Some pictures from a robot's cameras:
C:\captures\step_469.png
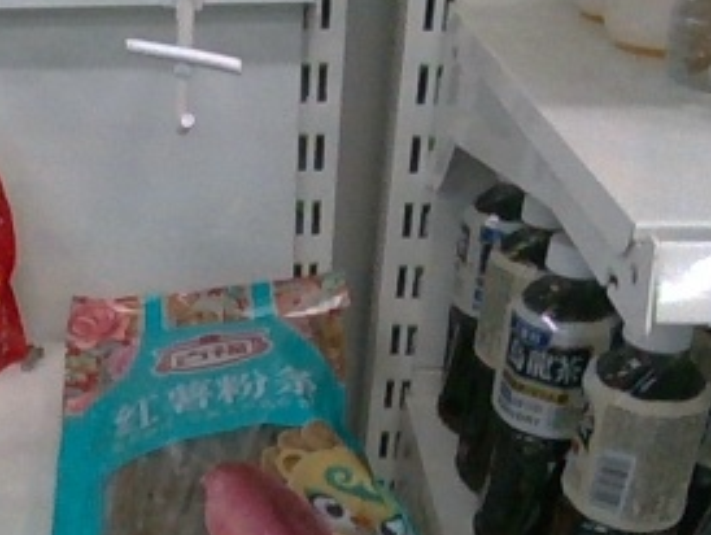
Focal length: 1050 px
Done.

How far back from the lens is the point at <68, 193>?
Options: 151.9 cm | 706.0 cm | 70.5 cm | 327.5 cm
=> 70.5 cm
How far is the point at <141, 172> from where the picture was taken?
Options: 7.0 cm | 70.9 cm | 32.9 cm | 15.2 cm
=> 70.9 cm
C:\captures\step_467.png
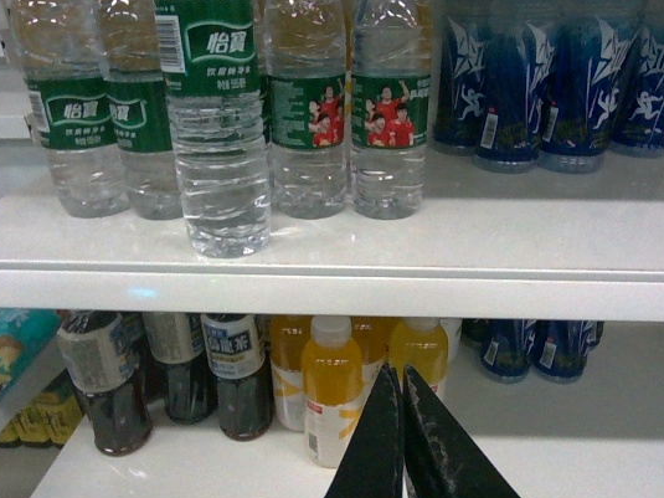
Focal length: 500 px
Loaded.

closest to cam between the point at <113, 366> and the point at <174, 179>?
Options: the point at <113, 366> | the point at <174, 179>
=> the point at <174, 179>
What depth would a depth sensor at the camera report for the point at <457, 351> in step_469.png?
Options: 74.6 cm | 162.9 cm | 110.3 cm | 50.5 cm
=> 74.6 cm
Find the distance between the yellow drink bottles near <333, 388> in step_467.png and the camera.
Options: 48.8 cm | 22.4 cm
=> 48.8 cm
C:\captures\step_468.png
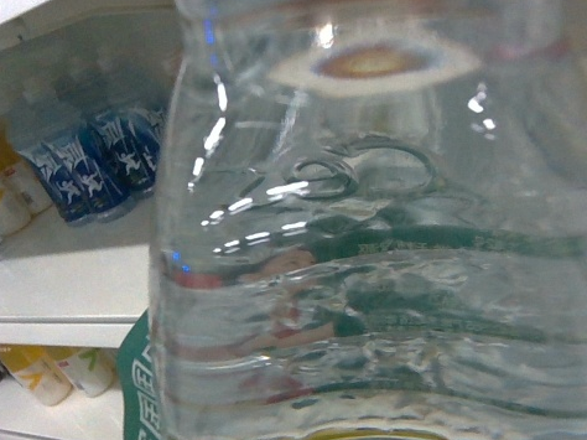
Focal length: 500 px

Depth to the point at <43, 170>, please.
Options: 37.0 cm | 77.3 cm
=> 77.3 cm
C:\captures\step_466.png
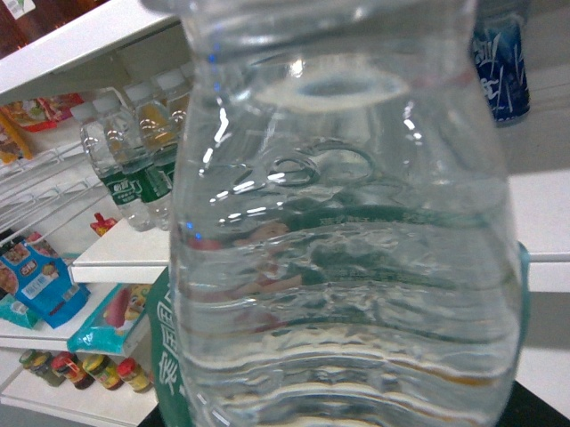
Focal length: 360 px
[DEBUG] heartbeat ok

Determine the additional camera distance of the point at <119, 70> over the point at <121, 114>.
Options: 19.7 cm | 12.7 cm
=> 19.7 cm
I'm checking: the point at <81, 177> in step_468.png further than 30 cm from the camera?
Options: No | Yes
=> Yes
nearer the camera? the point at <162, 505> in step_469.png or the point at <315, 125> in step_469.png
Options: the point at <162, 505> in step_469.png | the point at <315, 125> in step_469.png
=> the point at <162, 505> in step_469.png
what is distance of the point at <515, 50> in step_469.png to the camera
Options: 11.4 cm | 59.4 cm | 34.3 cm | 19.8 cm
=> 59.4 cm
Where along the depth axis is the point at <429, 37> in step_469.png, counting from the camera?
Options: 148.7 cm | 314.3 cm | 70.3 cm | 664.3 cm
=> 70.3 cm
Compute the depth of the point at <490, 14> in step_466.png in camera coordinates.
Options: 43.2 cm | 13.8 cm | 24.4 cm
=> 43.2 cm
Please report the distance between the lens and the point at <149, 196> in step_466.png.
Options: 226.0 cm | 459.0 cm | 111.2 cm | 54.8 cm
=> 54.8 cm
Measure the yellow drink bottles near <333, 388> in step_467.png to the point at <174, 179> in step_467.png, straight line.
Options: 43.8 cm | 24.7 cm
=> 24.7 cm
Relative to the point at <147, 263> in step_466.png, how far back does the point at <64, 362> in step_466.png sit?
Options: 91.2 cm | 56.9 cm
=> 56.9 cm
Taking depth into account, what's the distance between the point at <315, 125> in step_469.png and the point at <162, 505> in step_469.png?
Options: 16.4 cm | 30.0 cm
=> 30.0 cm
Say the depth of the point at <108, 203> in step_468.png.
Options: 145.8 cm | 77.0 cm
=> 77.0 cm
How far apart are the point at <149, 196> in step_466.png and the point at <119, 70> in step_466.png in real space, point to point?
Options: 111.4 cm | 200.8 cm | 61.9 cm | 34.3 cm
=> 34.3 cm
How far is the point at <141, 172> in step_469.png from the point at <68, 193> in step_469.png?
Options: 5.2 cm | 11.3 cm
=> 5.2 cm
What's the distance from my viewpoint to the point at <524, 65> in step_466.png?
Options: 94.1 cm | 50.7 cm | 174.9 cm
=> 50.7 cm
